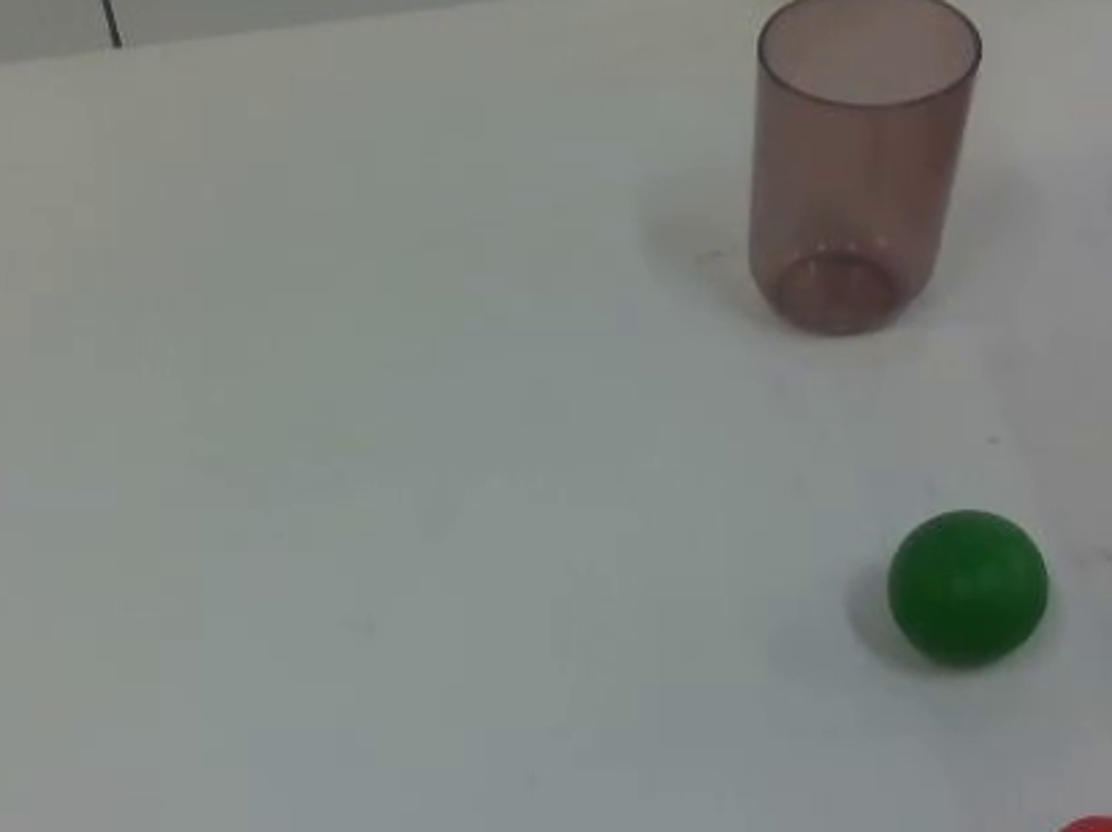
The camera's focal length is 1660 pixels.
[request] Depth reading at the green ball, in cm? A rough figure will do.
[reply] around 47 cm
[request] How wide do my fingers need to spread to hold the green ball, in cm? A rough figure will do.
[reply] around 4 cm
